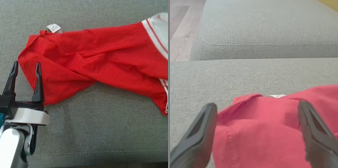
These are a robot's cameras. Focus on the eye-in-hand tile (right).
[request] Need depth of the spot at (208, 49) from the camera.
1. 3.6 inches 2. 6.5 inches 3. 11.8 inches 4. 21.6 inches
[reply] 4. 21.6 inches
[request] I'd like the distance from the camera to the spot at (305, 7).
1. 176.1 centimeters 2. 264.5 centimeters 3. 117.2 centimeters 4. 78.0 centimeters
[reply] 4. 78.0 centimeters
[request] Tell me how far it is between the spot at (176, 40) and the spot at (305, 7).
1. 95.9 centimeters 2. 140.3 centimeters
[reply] 1. 95.9 centimeters
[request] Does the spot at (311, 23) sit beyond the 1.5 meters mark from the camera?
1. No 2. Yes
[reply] 1. No
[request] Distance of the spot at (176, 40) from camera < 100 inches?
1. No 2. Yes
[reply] 2. Yes
